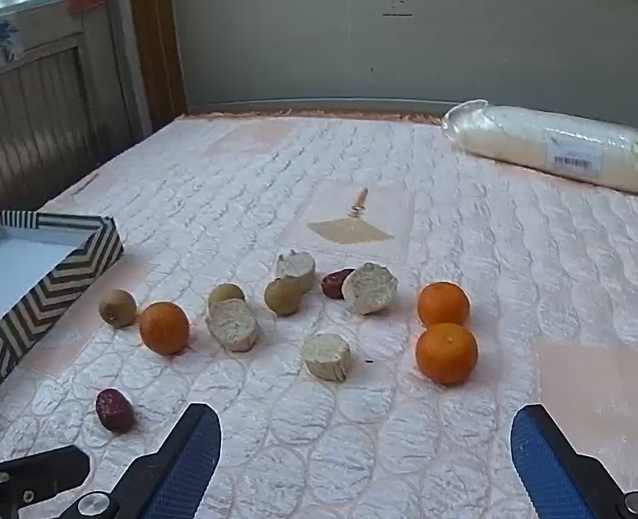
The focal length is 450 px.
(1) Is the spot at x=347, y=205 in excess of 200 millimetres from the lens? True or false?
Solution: true
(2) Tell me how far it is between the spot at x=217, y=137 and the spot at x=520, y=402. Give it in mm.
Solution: 560 millimetres
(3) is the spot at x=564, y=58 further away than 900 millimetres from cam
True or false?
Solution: false
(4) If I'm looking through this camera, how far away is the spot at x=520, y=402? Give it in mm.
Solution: 214 millimetres
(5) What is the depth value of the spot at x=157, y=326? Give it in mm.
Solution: 260 millimetres
